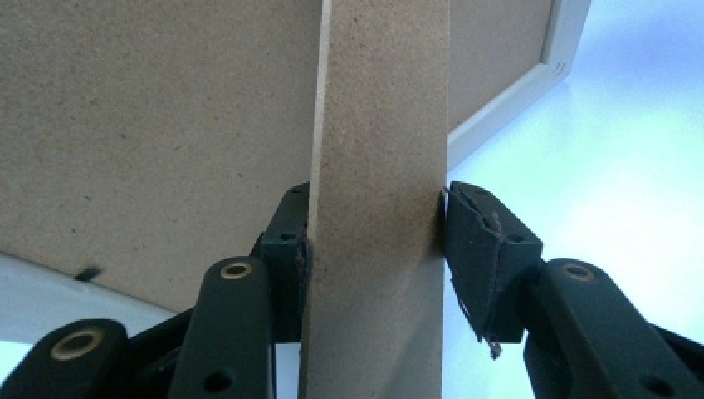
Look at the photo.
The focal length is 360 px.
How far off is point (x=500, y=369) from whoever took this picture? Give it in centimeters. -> The depth is 15.7 centimeters.
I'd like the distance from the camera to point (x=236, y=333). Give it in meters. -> Its depth is about 0.056 meters.
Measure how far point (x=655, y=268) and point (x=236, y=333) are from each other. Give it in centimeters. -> Roughly 18.3 centimeters in a straight line.
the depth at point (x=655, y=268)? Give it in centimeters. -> Estimated at 15.7 centimeters.
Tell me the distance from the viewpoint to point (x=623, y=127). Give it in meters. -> Roughly 0.195 meters from the viewpoint.
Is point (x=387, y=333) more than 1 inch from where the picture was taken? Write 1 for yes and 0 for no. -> 1
